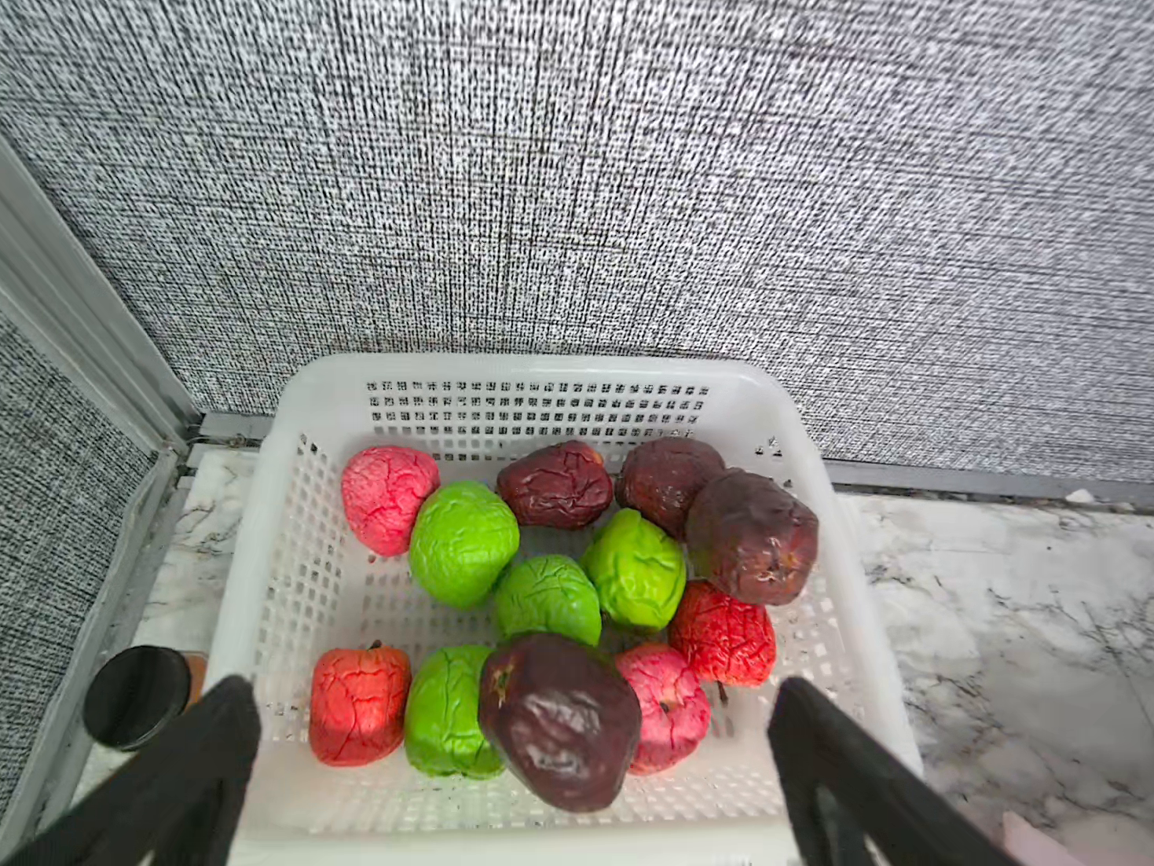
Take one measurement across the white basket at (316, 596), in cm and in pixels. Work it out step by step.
Actual size: about 35.0 cm
Edges: (221, 610), (872, 610)
Apparent size = 872 - 221 = 651 px
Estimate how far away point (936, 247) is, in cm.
31.9
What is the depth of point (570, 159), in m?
0.284
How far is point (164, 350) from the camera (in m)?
0.420
